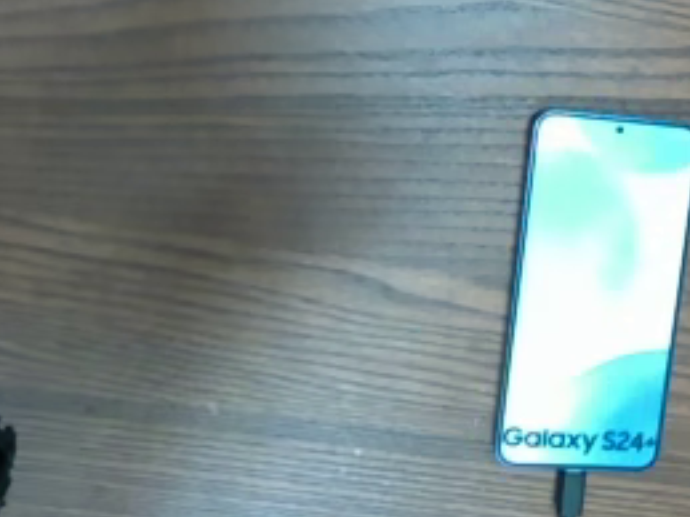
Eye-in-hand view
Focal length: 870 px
Operator: To pick up the phone, how wide is it across? Use a full sentence.
Robot: To fit around the phone, the fingers should spread 7.3 centimeters.
Operator: Checking: how far is the phone from my camera right now? Use a full sentence.
Robot: From the viewpoint of this photo, the phone is 37.3 centimeters away.
Operator: Actual length of the phone, please. Use a full sentence.
Robot: Measured along its longest side, the phone is about 15.8 centimeters.
